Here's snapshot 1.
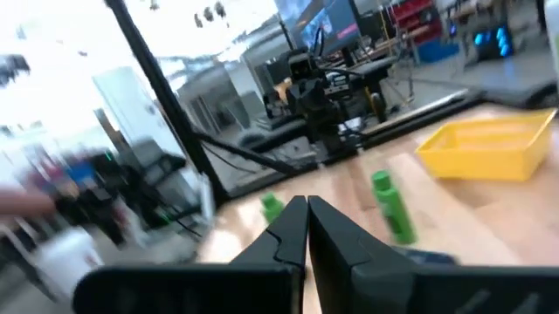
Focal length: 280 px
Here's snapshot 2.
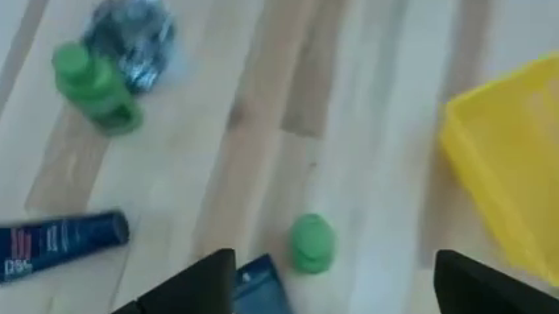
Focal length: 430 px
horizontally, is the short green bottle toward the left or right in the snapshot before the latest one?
right
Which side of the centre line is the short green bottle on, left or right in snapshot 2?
left
